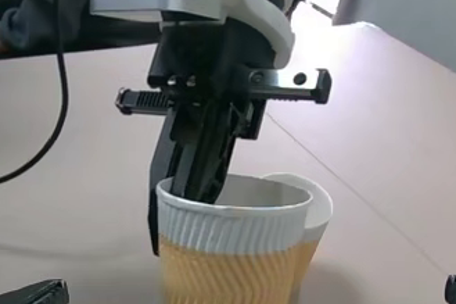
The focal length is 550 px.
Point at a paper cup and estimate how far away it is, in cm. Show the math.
Location: (228, 253)
Edge pixels: (162, 283), (293, 279)
Size in pixels = sqrt((293 - 162)**2 + (283 - 279)**2) = 131 px
Real size ~ 5.8 cm
Distance from the camera = focal length * real size / size in pixels = 550 * 5.8 / 131 = 24.4 cm
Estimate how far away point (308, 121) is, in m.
0.710
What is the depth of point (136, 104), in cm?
28.2
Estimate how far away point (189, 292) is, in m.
0.240
